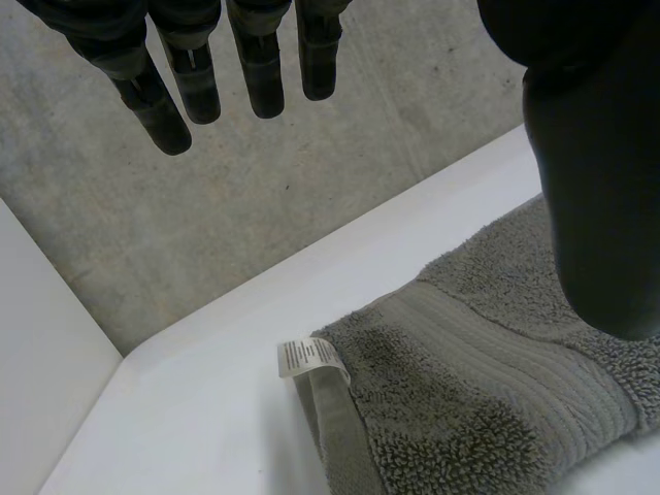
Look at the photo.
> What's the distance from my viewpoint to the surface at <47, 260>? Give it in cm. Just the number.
58.8
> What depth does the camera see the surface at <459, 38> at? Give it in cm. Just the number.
66.0
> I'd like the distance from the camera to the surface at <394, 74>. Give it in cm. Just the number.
64.8
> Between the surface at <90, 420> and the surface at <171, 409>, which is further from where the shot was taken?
surface at <90, 420>
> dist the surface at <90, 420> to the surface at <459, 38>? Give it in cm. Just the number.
74.9
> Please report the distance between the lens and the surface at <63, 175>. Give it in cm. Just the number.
57.8
